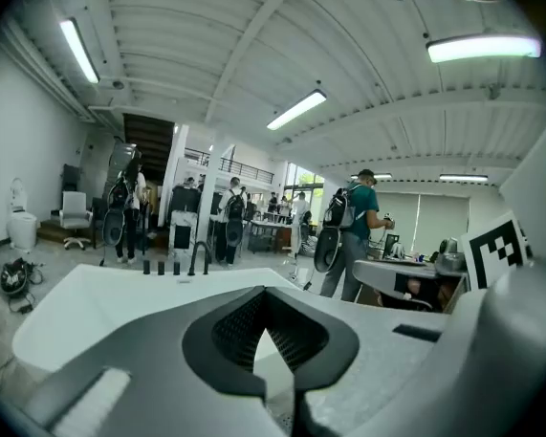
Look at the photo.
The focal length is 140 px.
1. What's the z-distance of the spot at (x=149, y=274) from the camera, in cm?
69
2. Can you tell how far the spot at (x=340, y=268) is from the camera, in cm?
140
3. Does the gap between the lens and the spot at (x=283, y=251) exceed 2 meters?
yes
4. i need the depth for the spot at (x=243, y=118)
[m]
2.49
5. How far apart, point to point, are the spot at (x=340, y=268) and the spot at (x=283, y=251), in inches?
103
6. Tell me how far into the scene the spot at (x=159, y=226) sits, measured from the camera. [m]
2.49
